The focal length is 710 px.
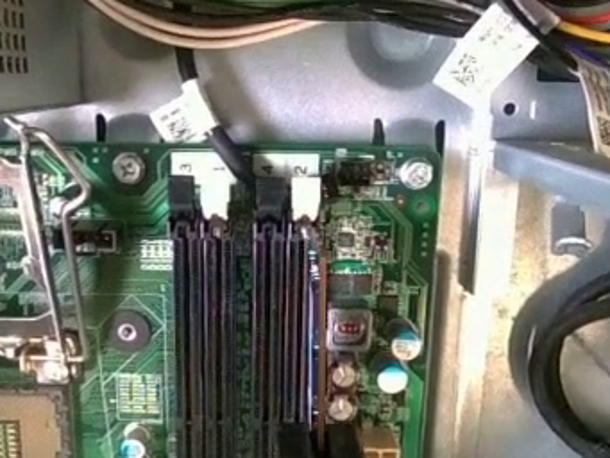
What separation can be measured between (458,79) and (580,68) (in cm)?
2.4

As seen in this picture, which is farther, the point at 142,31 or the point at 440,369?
the point at 440,369

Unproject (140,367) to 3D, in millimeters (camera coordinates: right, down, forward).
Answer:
(-44, 37, 188)

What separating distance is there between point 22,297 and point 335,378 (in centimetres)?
8.5

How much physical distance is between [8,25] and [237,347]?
0.094 m

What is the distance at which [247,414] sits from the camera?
185mm

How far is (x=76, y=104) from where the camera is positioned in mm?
177

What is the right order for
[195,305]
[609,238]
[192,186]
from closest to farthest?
[192,186] < [195,305] < [609,238]

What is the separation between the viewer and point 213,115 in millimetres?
173

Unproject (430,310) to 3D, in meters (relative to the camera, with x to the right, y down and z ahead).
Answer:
(0.033, 0.022, 0.189)

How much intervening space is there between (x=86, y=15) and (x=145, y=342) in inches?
3.36

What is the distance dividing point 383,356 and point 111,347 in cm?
7.2

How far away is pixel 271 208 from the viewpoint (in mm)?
162

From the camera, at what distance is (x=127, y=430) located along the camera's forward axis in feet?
0.623

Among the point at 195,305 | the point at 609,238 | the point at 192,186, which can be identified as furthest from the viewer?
the point at 609,238

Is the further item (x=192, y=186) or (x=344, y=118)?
(x=344, y=118)

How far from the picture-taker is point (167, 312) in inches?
7.26

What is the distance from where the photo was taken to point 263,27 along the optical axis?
0.566 ft

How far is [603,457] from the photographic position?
7.94 inches

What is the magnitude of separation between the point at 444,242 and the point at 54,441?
12.0 centimetres

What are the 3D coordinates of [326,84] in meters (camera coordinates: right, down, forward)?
(0.005, -0.037, 0.184)

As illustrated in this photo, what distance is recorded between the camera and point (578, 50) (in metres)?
0.150
